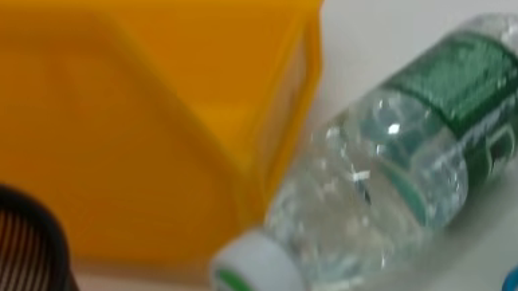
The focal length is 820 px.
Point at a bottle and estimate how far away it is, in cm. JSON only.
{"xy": [392, 168], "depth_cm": 29.7}
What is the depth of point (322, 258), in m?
0.288
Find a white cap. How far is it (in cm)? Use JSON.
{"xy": [258, 280], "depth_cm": 26.9}
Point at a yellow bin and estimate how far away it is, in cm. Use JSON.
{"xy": [117, 73], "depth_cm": 26.1}
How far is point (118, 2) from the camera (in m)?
0.387
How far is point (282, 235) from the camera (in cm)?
28.1
